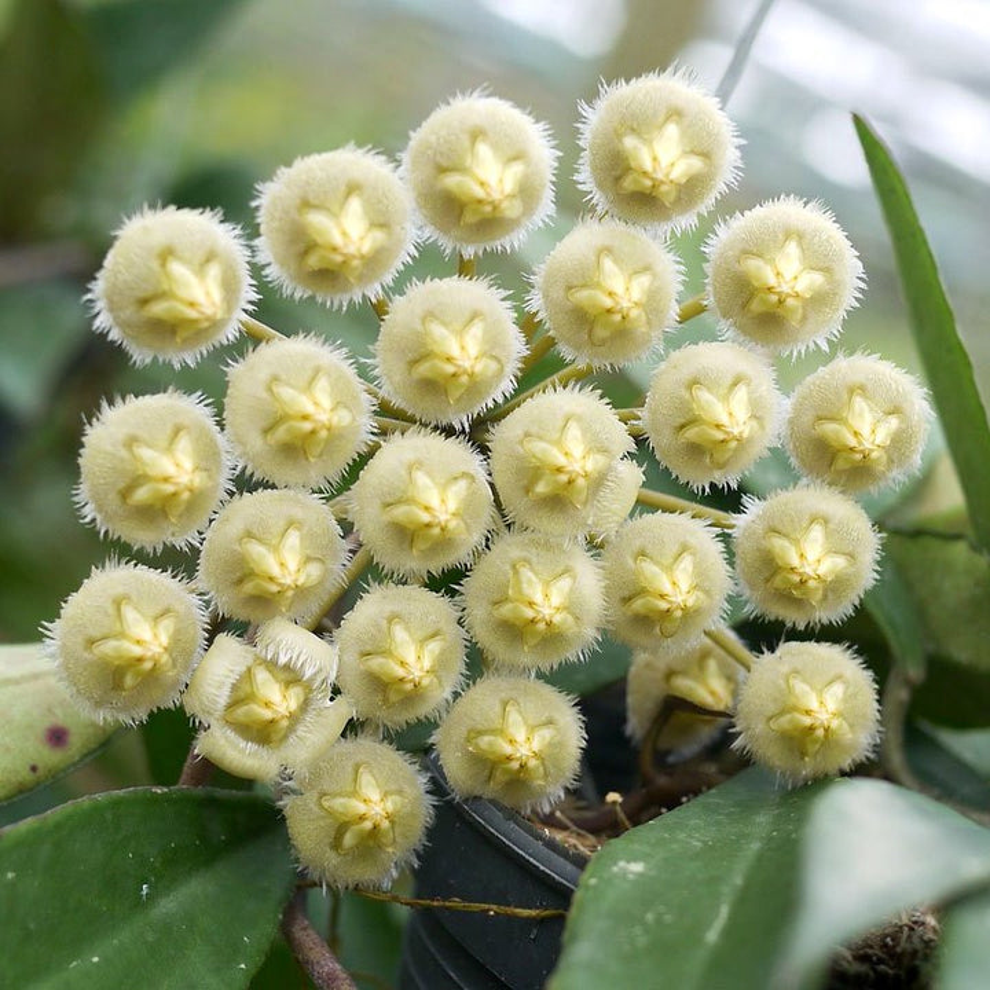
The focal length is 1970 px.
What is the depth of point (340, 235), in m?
0.123
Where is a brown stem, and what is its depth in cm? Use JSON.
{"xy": [461, 906], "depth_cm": 13.1}
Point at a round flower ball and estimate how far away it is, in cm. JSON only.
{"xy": [172, 285], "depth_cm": 12.1}
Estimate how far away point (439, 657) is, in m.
0.125
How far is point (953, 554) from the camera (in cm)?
15.7
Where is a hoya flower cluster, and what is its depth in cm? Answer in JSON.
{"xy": [483, 472], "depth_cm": 12.5}
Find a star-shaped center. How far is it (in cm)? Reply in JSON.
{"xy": [165, 475], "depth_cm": 12.0}
